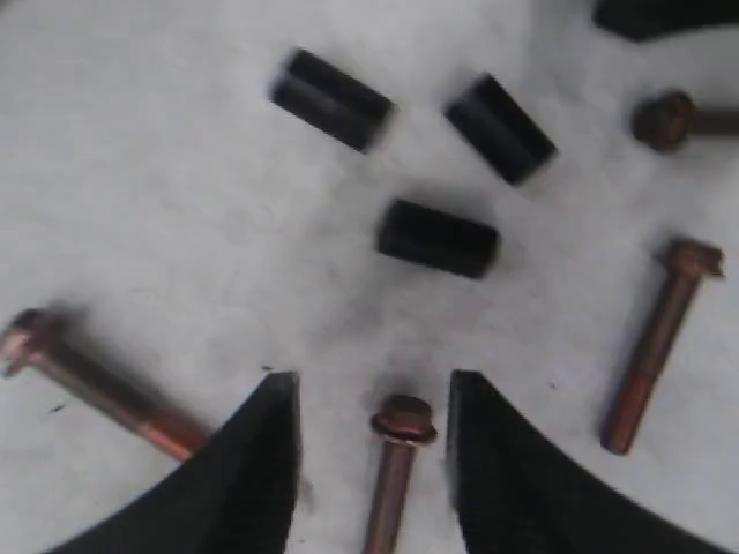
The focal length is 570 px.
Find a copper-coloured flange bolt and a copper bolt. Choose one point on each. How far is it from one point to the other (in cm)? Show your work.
Copper-coloured flange bolt: at (663, 121), depth: about 18.6 cm
Copper bolt: at (31, 341), depth: about 16.0 cm
Difference in the image plane: about 20.0 cm
Depth difference = 18.6 - 16.0 = 2.6 cm
Total distance = sqrt(difference in the image plane^2 + depth difference^2) = sqrt(20.0^2 + 2.6^2) = 20.2 cm
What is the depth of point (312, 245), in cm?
18.0
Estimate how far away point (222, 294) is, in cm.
17.7
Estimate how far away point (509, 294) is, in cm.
18.8
